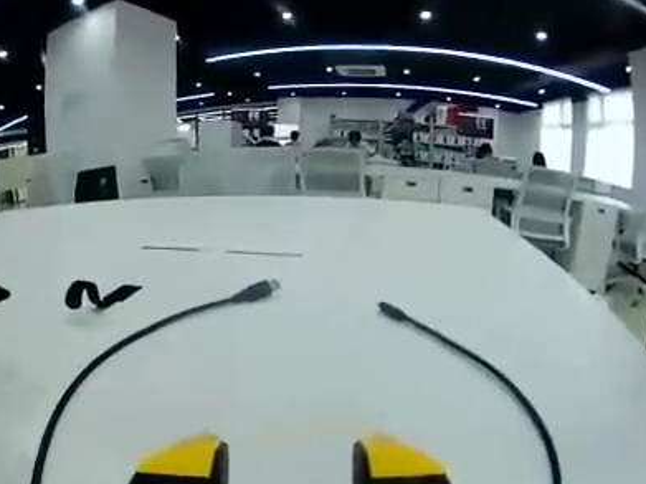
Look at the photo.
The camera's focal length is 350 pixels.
- Say the depth of the spot at (75,40). [m]
- 2.21 metres
- Next, the distance between the spot at (346,159) and the spot at (555,384). [m]
- 2.17 metres
- Now find how far the spot at (486,410) is from the spot at (352,129). [m]
- 5.95 metres
- Estimate the camera's range to the spot at (352,129). [m]
- 5.77 metres
- How far is the spot at (486,410) from where the picture was taken in m?
- 0.20 metres
- Range to the spot at (118,481) in m?
- 0.13 metres
